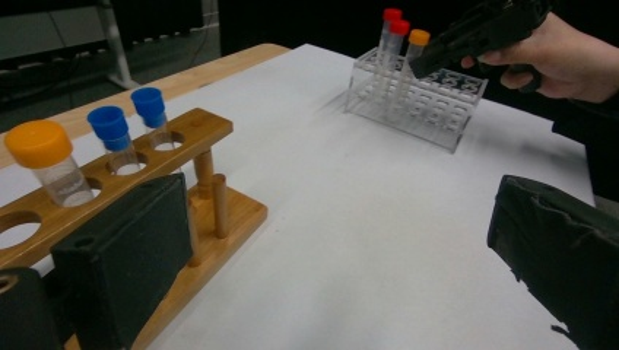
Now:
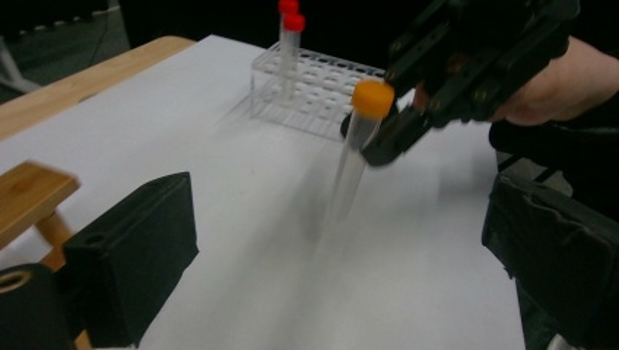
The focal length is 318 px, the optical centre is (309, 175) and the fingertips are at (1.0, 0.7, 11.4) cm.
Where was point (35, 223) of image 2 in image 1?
[195, 156]
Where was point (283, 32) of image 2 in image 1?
[385, 37]
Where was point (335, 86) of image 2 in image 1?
[428, 87]
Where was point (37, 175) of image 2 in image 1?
[206, 117]
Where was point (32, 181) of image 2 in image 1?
[203, 121]
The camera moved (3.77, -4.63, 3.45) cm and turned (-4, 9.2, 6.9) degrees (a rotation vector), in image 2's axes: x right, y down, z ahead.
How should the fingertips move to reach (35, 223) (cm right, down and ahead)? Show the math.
Match in image 1: (195, 156)
Lens distortion: small
Without the rotation = (195, 156) rotated by (4, -9.2, -6.9) degrees = (130, 150)
Parallax in x = 130 - 35 = 95 px
Pixels from centre = 130 - 309 = -179 px
Depth = (focal length * move right - pixels from centre * move ahead) / parallax = (318 * 3.77 - (-179) * 3.45) / 95 = (1198.86 - (-617.55)) / 95 = 1816.41 / 95 = 19.1 cm
Right of the camera: about -16.6 cm
Down from the camera: about 2.9 cm
From the fingertips = (right, down, depth) - fingertips = (-16.6, 2.9, 19.1) - (1.0, 0.7, 11.4) = (-17.6, 2.2, 7.7) cm
Is that point where the fingertips would close? no
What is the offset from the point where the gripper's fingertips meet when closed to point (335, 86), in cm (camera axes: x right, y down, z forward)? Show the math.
Match in image 1: (428, 87)
Lens distortion: small
Without the rotation = (428, 87) rotated by (4, -9.2, -6.9) degrees = (362, 56)
Parallax in y = 56 - 86 = -30 px
Pixels from centre = 56 - 175 = -119 px
Depth = (focal length * move down - pixels from centre * move ahead) / parallax = (318 * (-4.63) - (-119) * 3.45) / (-30) = (-1472.34 - (-410.55)) / (-30) = -1061.79 / (-30) = 35.4 cm
Right of the camera = (x - centre x) * depth / focal length = (335 - 309) * 35.4 / 318 = 2.9 cm
Down from the camera = (y - centre y) * depth / focal length = (86 - 175) * 35.4 / 318 = -9.9 cm
From the fingertips = (right, down, depth) - fingertips = (2.9, -9.9, 35.4) - (1.0, 0.7, 11.4) = (1.9, -10.6, 24.0) cm
Is that point where the fingertips would close? no
